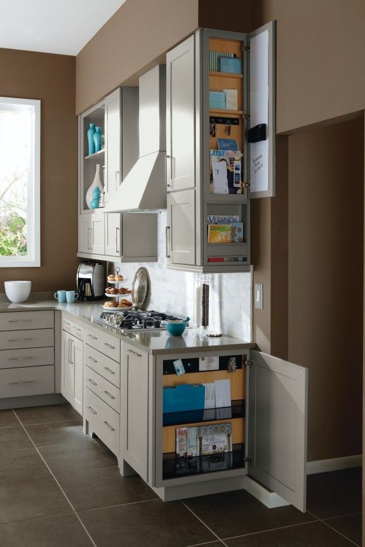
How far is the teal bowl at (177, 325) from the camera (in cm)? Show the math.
Endpoints: (165, 324), (188, 324)
Actual span: about 13.8 cm
Span in the image = 188 - 165 = 23 px
Focal length: about 620 px
Depth = focal length * actual span / span in the image = 620 * 13.8 / 23 = 372.0 cm
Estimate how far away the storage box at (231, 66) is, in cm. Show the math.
Endpoints: (218, 65), (242, 65)
Actual span: about 12.7 cm
Span in the image = 242 - 218 = 24 px
Depth = focal length * actual span / span in the image = 620 * 12.7 / 24 = 328.1 cm
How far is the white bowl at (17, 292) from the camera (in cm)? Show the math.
Endpoints: (4, 291), (30, 291)
Actual span: about 23.1 cm
Span in the image = 30 - 4 = 26 px
Depth = focal length * actual span / span in the image = 620 * 23.1 / 26 = 550.8 cm
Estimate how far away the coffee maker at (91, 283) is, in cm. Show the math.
Endpoints: (91, 260), (91, 300)
Actual span: about 36.7 cm
Span in the image = 300 - 260 = 40 px
Depth = focal length * actual span / span in the image = 620 * 36.7 / 40 = 568.9 cm
